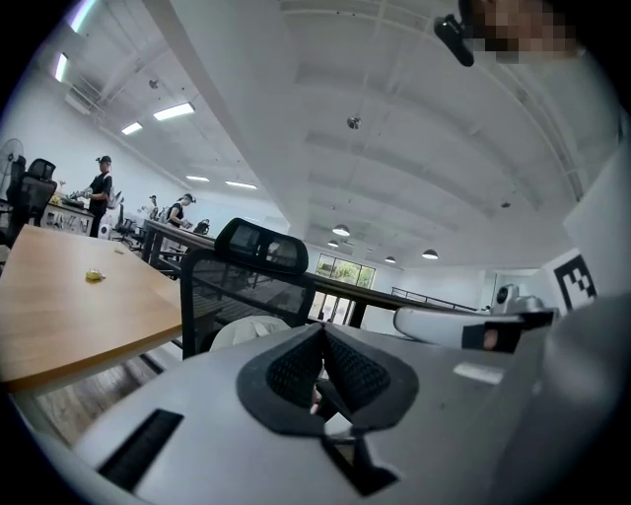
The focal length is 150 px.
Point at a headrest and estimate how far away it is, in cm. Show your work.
Position in the image: (259, 245)
Opposite edges: (219, 234), (307, 265)
Apparent size = √((307 − 219)² + (265 − 234)²) = 93 px
Actual size ≈ 34.7 cm
Depth = focal length × actual size ÷ apparent size = 150 × 34.7 ÷ 93 = 56.0 cm
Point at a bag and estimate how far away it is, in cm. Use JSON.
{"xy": [248, 331], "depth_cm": 36.5}
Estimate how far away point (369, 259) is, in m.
6.821
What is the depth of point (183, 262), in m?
0.377
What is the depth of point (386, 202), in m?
4.273
